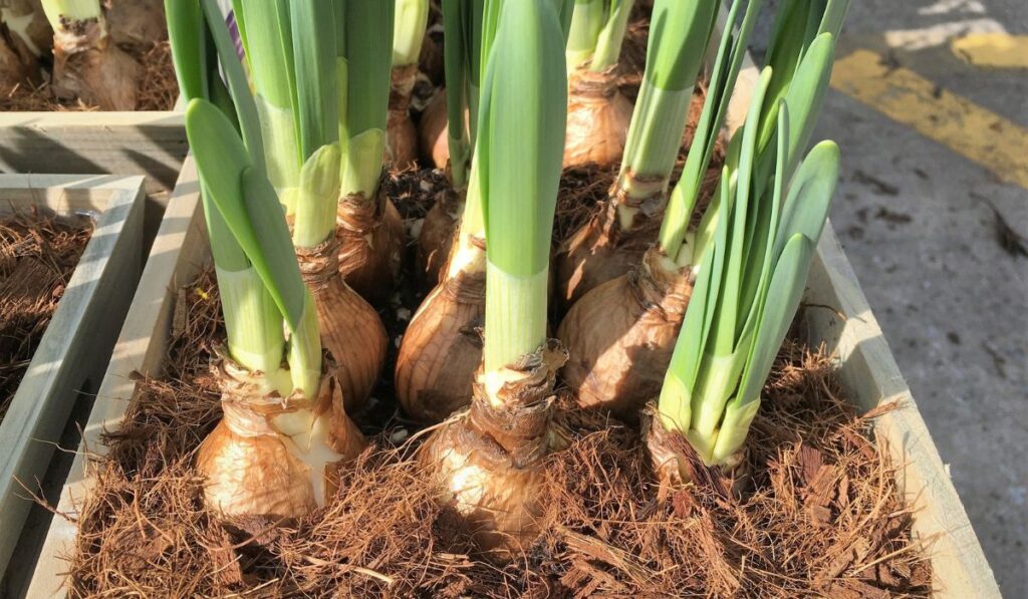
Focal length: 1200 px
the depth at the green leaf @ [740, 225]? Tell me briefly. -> Looks like 40.3 centimetres.
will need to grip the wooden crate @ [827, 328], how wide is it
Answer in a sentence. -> It measures about 34.6 centimetres.
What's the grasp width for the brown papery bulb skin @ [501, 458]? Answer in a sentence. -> It's about 4.5 centimetres across.
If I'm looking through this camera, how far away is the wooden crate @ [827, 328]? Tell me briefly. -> About 55.1 centimetres.
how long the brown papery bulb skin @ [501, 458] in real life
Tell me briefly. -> close to 7.5 centimetres
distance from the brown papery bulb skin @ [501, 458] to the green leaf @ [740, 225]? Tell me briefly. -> Around 12.8 centimetres, point to point.
